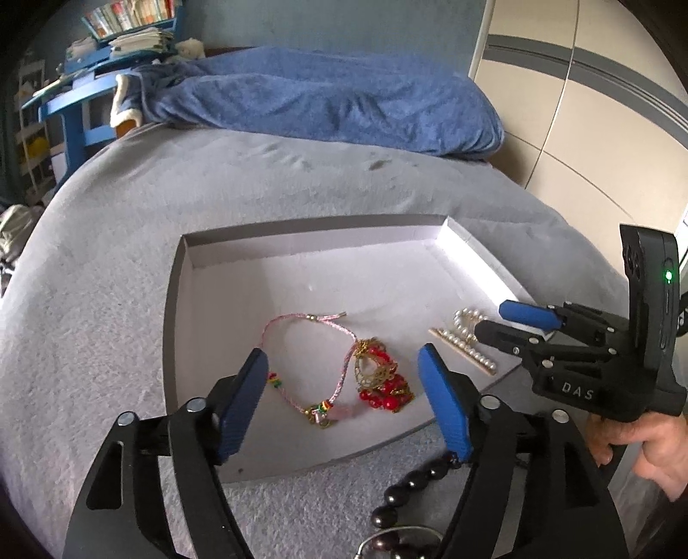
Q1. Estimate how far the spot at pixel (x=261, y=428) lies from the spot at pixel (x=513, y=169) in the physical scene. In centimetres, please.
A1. roughly 174.1 centimetres

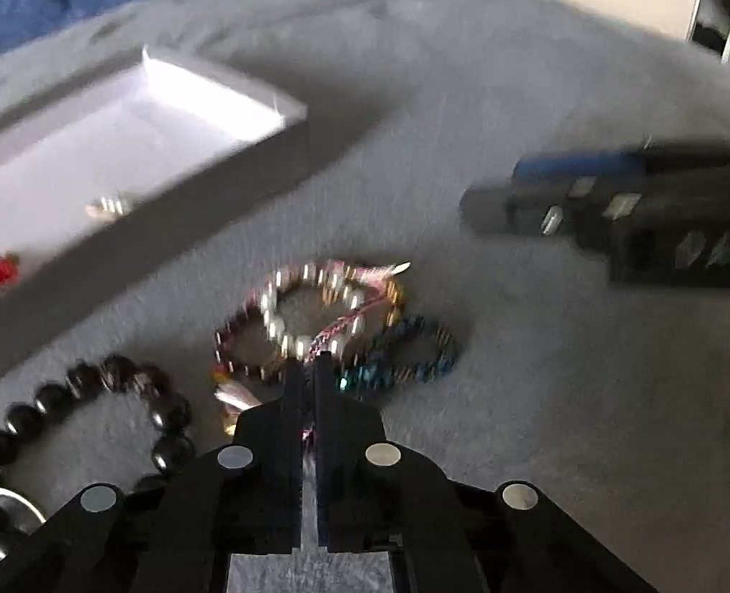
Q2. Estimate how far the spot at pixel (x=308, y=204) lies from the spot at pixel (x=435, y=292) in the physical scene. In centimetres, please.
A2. roughly 7.5 centimetres

